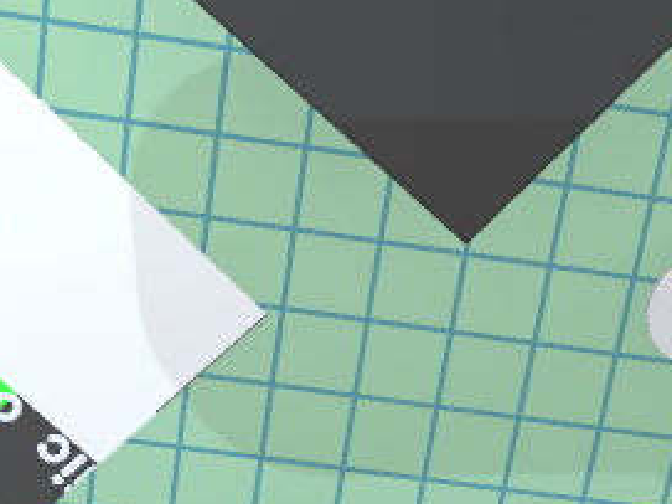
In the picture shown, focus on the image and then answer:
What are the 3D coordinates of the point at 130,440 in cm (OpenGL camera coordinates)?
(-4.3, -3.9, -28.4)

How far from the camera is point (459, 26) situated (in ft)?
0.639

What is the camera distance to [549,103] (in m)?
0.199

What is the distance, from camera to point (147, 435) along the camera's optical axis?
284 millimetres

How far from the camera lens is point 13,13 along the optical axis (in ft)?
0.823

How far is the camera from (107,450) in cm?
28.5

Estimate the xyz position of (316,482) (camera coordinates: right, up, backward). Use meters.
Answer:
(-0.004, -0.049, -0.287)

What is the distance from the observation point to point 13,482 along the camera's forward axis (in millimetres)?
288

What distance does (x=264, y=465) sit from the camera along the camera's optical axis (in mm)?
286

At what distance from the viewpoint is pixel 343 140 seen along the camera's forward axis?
0.258m

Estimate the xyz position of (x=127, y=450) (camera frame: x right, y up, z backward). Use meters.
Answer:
(-0.043, -0.041, -0.285)

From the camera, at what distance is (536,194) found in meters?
0.261
